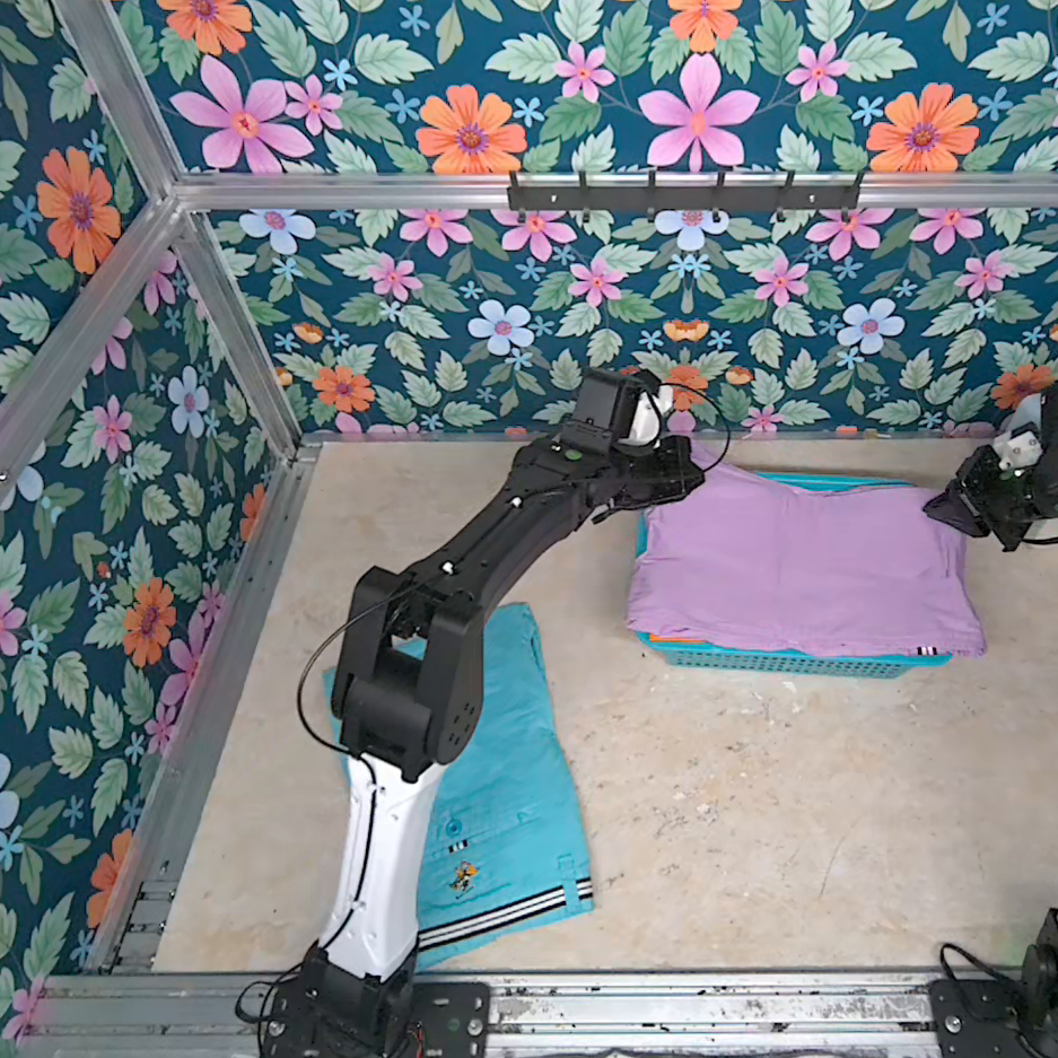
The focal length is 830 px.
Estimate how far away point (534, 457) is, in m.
0.74
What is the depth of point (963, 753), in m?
0.93
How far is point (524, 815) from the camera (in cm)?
85.3
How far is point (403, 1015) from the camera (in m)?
0.68
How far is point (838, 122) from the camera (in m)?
0.91
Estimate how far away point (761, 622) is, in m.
0.89
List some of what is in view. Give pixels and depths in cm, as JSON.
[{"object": "black hook rail", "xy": [583, 198], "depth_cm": 94.3}]
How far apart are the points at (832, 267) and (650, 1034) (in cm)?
87.8
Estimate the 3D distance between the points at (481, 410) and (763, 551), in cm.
49.7
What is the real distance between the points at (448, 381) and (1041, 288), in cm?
81.3
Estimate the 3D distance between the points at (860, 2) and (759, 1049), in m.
0.99
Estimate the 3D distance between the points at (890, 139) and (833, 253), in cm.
15.4
